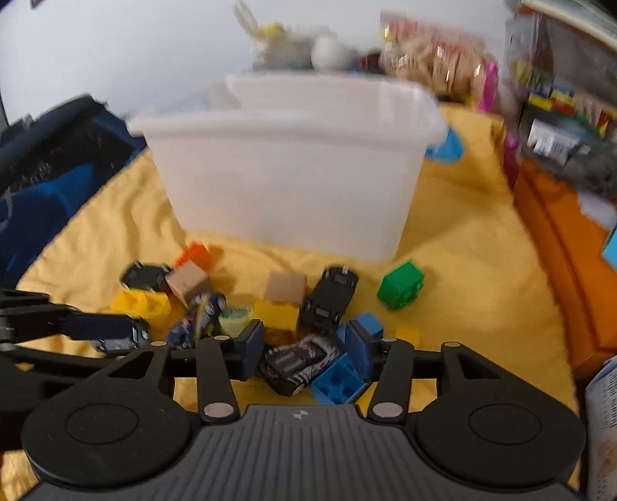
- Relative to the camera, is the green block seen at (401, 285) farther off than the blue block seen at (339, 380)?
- Yes.
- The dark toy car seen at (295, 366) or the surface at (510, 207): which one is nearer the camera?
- The dark toy car seen at (295, 366).
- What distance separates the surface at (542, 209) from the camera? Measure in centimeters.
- Approx. 27.0 cm.
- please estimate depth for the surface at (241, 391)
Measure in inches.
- Approx. 7.3 in.
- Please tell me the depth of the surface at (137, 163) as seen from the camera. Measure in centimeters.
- Approx. 39.8 cm.
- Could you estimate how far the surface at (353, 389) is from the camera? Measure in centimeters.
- Approx. 16.8 cm.
